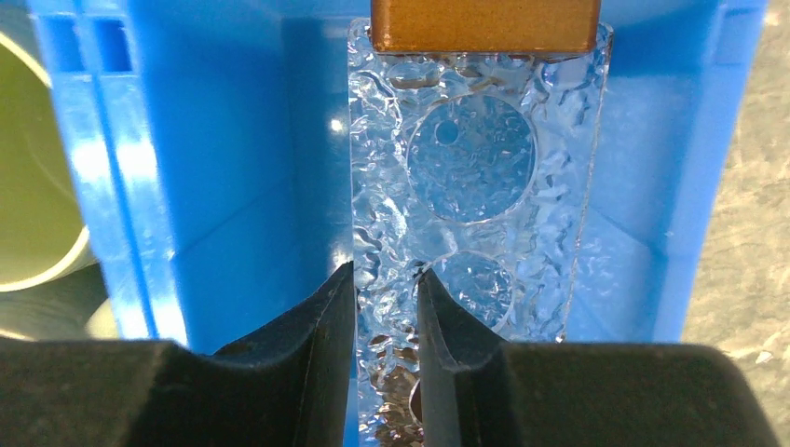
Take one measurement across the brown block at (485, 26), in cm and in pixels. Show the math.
Actual size ~ 5.9 cm
Edges: (371, 26), (596, 26)
Size in the image = 596 - 371 = 225 px
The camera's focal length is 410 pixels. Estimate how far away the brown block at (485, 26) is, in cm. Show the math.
Depth = focal length * actual size / size in the image = 410 * 5.9 / 225 = 10.8 cm
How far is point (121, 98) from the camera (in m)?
0.094
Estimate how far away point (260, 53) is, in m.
0.164
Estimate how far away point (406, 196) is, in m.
0.128
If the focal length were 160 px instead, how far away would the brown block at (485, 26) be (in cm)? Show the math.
Depth = focal length * actual size / size in the image = 160 * 5.9 / 225 = 4.2 cm
